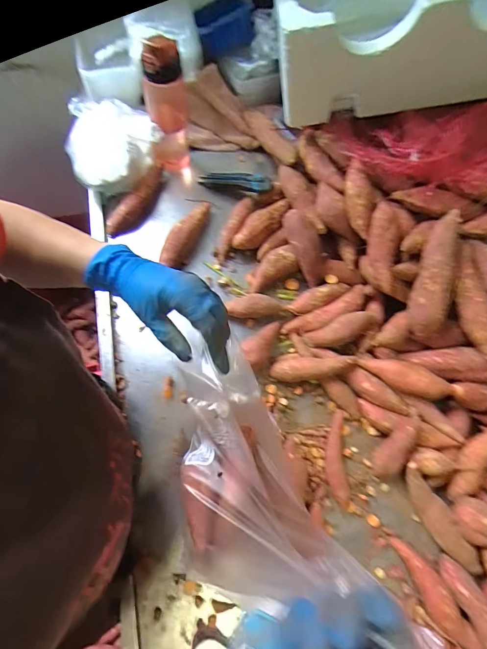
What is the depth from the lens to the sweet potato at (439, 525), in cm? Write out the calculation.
Edges: (407, 465), (479, 575)
True size across the line of sight ≈ 18.3 cm
Size in the image = √((479 - 407)² + (575 - 465)²) = 131 px
Focal length ≈ 340 px
Depth = focal length · true size / size in the image = 340 · 18.3 / 131 = 47.5 cm
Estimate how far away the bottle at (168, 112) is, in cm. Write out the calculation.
Edges: (158, 35), (172, 172)
True size across the line of sight ≈ 24.7 cm
Size in the image = √((172 - 158)² + (172 - 35)²) = 138 px
Depth = focal length · true size / size in the image = 340 · 24.7 / 138 = 60.9 cm
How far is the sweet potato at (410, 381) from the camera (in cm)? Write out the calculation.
Edges: (356, 361), (453, 393)
True size across the line of sight ≈ 15.6 cm
Size in the image = √((453 - 356)² + (393 - 361)²) = 102 px
Depth = focal length · true size / size in the image = 340 · 15.6 / 102 = 52.0 cm
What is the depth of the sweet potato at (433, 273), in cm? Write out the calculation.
Edges: (455, 209), (418, 338)
True size across the line of sight ≈ 19.9 cm
Size in the image = √((455 - 418)² + (338 - 209)²) = 134 px
Depth = focal length · true size / size in the image = 340 · 19.9 / 134 = 50.5 cm
